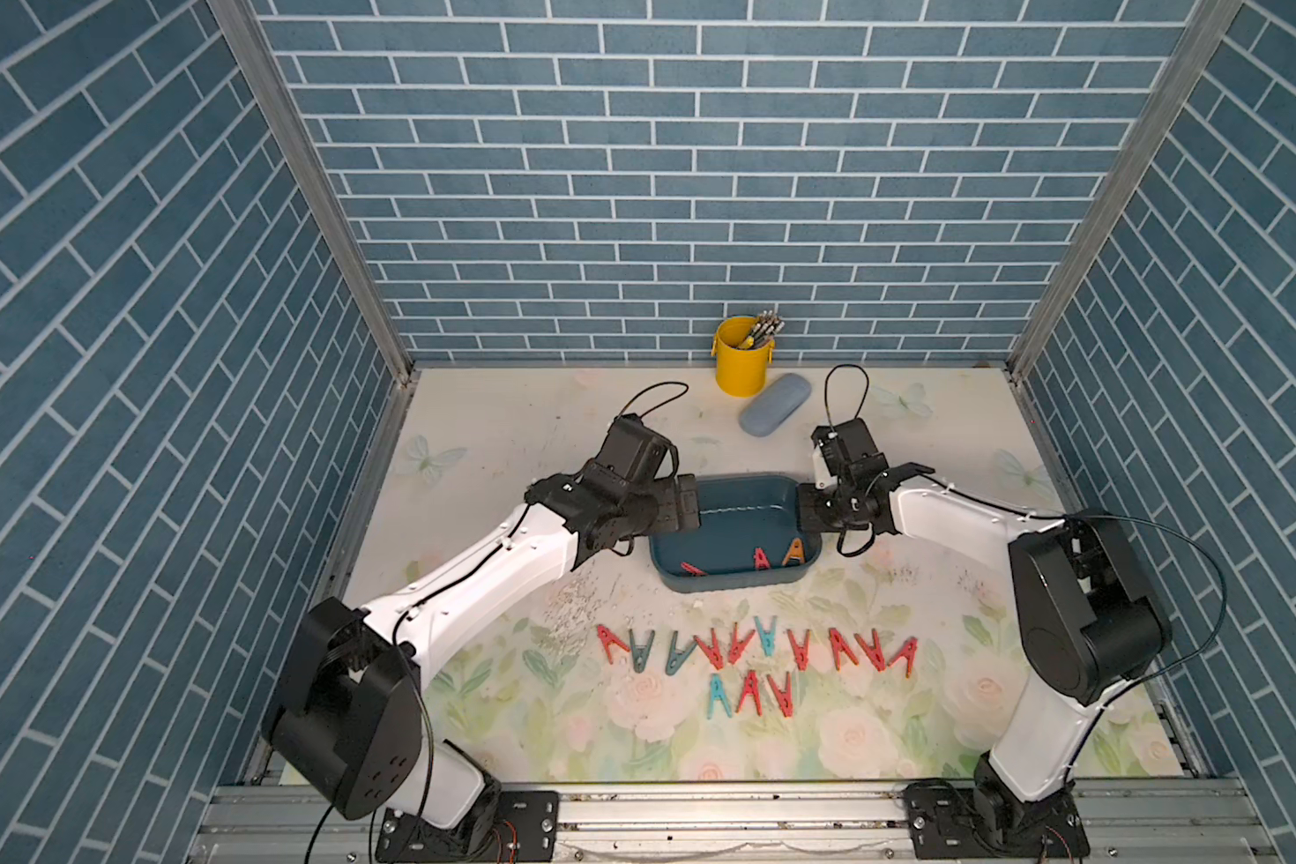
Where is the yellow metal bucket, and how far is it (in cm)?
(741, 366), 114.2 cm
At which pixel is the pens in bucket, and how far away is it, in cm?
(768, 325), 105.9 cm
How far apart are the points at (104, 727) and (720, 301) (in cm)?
96.6
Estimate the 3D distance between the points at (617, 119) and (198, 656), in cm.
85.0
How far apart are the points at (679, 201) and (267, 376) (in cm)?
63.2
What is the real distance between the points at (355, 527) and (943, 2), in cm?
112.2
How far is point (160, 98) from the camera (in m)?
0.685
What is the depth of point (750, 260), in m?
1.088
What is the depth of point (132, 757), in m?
0.654
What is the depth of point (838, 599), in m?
0.940
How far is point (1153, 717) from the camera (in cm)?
84.6
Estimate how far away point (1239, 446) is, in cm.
78.3
